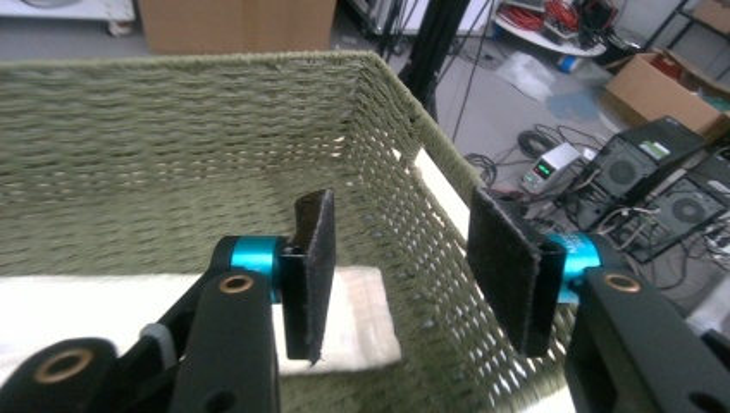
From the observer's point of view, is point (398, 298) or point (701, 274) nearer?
point (398, 298)

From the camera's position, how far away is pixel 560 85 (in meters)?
2.22

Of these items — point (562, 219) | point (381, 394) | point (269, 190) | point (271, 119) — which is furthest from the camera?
point (562, 219)

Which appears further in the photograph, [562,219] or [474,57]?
[474,57]

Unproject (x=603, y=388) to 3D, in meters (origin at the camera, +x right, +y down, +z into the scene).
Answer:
(0.044, 0.033, 0.068)

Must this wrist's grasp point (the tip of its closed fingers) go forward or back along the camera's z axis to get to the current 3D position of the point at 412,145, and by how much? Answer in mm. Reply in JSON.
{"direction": "forward", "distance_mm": 163}

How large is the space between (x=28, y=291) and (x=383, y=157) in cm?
25.1

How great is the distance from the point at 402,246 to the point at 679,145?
1.41m

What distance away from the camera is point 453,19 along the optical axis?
41.85 inches

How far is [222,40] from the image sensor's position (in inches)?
62.47

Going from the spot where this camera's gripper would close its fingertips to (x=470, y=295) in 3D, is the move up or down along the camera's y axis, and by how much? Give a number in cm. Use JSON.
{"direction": "down", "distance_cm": 5.3}

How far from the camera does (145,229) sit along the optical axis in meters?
0.28

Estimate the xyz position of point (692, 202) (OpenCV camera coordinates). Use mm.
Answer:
(1046, -12, 1183)

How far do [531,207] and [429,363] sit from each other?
127.5 centimetres

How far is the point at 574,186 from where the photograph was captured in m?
1.35

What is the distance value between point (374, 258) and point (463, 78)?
1912 mm

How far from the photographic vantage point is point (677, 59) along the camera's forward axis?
2078 mm

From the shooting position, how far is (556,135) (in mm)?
1843

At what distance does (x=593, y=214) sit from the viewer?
52.65 inches

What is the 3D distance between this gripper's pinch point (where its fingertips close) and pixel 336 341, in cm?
15.1

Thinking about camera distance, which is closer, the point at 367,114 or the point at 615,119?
the point at 367,114

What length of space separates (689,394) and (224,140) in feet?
1.00

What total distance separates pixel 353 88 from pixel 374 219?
0.377ft

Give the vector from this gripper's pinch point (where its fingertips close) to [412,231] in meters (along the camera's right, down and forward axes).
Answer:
(0.029, 0.014, 0.187)

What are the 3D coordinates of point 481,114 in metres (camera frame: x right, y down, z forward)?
(0.565, -0.443, 1.810)

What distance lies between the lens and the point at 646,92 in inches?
76.02

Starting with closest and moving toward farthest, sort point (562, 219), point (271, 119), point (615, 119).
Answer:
point (271, 119) < point (562, 219) < point (615, 119)
